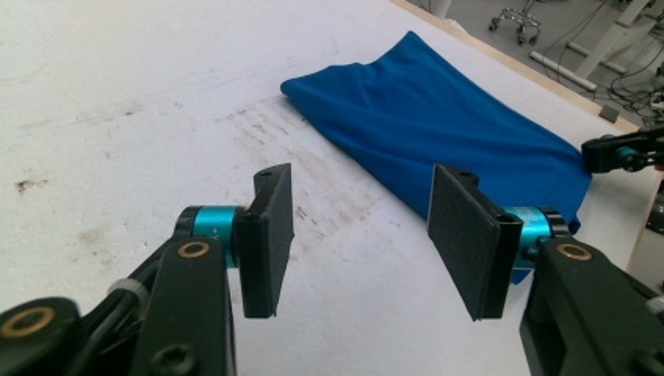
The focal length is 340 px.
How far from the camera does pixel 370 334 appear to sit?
16.4 centimetres

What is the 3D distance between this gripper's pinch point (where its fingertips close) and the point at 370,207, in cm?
10.7

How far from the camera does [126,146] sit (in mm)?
210

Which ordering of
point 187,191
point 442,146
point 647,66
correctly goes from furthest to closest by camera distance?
1. point 647,66
2. point 442,146
3. point 187,191

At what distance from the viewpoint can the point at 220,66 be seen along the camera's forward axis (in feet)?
0.964

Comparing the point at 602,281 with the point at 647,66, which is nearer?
the point at 602,281

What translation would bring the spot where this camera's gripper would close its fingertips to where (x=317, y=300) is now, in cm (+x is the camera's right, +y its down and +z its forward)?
(-1.7, 4.8, 5.6)

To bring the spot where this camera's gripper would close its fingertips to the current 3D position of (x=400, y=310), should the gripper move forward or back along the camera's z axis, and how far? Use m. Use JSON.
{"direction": "forward", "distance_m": 0.062}

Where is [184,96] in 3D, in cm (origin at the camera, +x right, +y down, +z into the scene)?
(-11.2, -6.9, 25.6)

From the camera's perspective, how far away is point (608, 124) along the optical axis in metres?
0.389

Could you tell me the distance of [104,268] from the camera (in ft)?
0.515

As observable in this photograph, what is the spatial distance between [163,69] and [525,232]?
285 mm

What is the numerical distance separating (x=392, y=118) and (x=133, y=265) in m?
0.209

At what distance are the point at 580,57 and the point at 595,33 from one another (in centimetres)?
42.9

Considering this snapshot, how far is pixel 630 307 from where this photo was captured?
0.056 meters

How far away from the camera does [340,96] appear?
0.943ft

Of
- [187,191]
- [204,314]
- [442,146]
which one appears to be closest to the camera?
[204,314]

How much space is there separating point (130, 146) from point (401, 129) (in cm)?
19.4

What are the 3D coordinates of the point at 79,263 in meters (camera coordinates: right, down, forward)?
(-0.117, 0.035, 0.156)

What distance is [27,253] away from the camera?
155mm

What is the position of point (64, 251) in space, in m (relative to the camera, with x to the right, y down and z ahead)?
(-0.126, 0.030, 0.159)

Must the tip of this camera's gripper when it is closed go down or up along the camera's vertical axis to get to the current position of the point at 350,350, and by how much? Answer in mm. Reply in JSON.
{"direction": "down", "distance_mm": 67}

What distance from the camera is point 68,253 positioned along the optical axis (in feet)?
0.519

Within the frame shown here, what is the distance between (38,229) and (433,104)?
0.967 feet

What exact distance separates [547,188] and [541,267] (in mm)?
230

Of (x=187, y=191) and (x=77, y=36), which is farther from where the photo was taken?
(x=77, y=36)

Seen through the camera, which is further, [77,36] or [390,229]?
[77,36]
